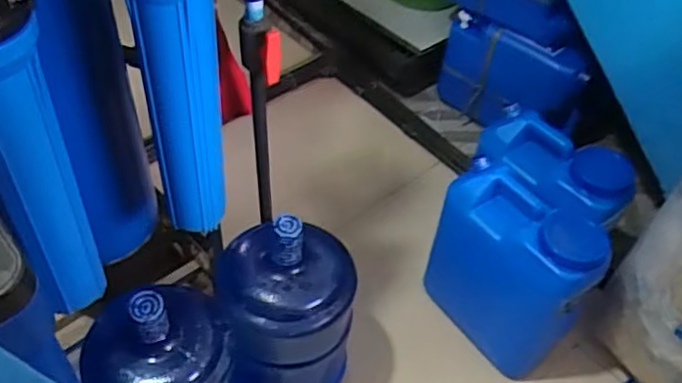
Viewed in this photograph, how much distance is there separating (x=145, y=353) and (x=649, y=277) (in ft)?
2.962

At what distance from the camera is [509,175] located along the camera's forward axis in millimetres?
1300

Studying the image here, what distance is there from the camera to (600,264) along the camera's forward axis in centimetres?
119.2

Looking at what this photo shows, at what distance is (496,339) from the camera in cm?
145.1

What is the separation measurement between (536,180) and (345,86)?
0.681 m

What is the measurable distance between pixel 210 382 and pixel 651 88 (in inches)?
40.69

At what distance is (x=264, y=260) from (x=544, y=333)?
60.7 cm

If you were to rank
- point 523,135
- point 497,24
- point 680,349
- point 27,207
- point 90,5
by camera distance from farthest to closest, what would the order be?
point 497,24
point 523,135
point 680,349
point 90,5
point 27,207

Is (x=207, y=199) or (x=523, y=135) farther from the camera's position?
(x=523, y=135)

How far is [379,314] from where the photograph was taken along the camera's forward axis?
153.1 cm

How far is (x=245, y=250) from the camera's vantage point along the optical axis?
120.2 cm

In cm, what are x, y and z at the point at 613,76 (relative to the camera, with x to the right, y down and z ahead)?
(58.7, -25.0, 148.7)

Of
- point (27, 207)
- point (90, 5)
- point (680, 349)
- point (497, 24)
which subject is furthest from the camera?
point (497, 24)

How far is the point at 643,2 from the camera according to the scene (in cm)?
135.4

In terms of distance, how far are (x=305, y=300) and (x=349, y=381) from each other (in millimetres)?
470

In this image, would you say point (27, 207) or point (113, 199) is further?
point (113, 199)

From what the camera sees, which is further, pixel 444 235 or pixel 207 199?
pixel 444 235

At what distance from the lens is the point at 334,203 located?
1.849m

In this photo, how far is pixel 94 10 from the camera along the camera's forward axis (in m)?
1.050

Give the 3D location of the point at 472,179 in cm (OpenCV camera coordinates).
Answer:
(24.8, -2.4, 129.3)

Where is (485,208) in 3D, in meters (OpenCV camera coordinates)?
(0.278, 0.033, 1.312)

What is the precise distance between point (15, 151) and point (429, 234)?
0.975 meters

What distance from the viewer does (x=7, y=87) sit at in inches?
26.23
